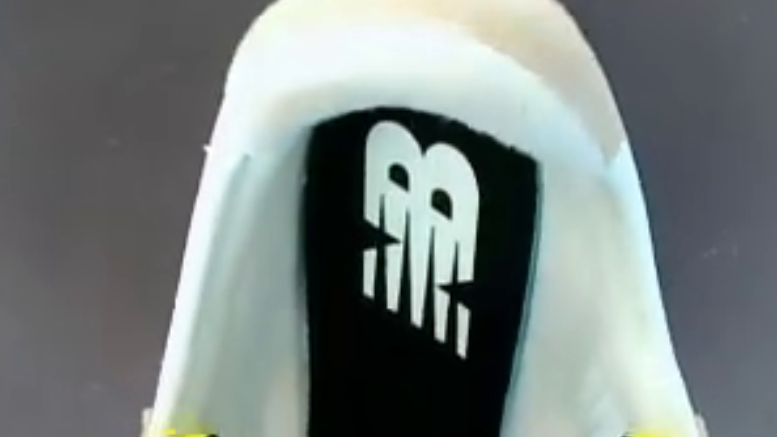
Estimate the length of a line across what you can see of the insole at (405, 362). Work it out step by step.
Physical size ≈ 5.5 cm
Edges: (309, 361), (513, 364)
Size in pixels = √((513 − 309)² + (364 − 361)²) = 204 px
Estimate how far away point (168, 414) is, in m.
0.10
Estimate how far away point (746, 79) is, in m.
0.16
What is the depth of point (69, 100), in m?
0.17
